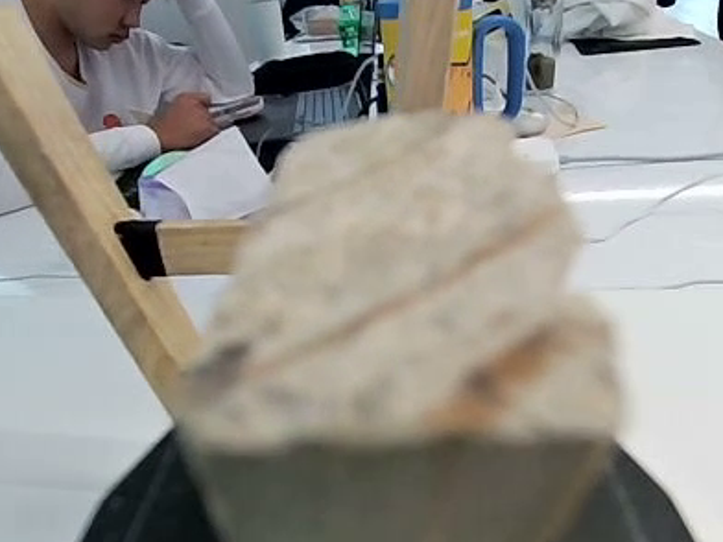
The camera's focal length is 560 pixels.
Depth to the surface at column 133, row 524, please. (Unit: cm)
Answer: 5.9 centimetres
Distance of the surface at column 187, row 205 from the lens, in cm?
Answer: 61.1 centimetres
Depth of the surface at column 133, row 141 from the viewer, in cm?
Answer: 85.8 centimetres
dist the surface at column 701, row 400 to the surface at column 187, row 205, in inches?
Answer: 19.8 inches
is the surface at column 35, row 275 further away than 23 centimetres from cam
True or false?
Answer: True
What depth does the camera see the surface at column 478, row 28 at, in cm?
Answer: 51.9 centimetres
